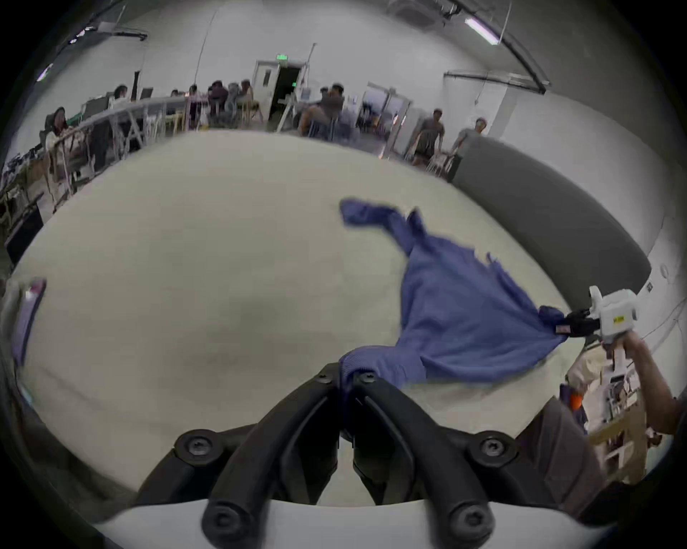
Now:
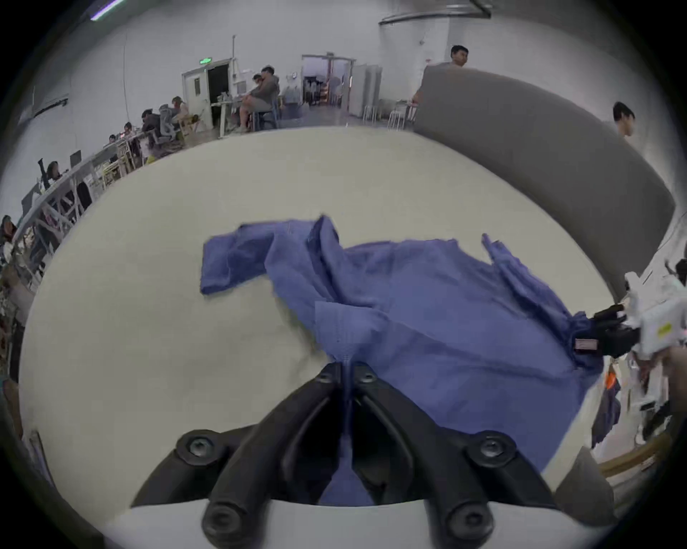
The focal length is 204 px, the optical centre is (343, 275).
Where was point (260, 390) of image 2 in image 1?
[386, 269]
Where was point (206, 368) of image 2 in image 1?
[354, 253]
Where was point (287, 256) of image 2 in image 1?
[400, 220]
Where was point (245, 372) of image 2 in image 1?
[377, 260]
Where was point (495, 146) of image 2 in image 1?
[512, 210]
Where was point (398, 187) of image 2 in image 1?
[441, 216]
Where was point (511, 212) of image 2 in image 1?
[510, 255]
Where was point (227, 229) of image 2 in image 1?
[346, 199]
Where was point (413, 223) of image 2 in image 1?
[450, 236]
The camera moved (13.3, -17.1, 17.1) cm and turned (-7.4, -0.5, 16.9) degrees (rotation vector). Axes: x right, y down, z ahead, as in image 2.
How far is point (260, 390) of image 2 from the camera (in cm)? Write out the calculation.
Match in image 1: (386, 269)
Lens distortion: too large to triangulate
Depth by eye ≈ 14.9 cm
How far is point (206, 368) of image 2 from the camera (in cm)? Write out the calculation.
Match in image 1: (354, 253)
Lens distortion: too large to triangulate
Depth by eye ≈ 15.2 cm
